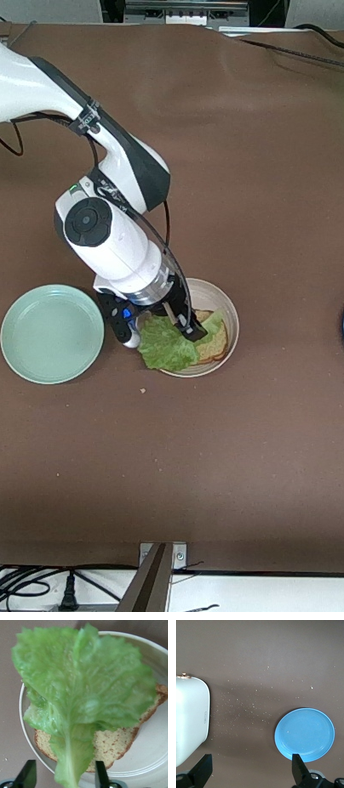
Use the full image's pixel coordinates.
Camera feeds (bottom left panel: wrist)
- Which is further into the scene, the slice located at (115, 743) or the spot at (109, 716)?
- The slice located at (115, 743).
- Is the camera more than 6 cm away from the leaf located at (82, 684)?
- Yes.
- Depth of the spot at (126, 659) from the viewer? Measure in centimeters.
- 14.7 cm.
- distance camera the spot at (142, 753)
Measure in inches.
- 8.4 in.
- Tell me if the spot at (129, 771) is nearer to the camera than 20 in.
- Yes.
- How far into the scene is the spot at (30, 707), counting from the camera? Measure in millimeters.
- 179 mm.
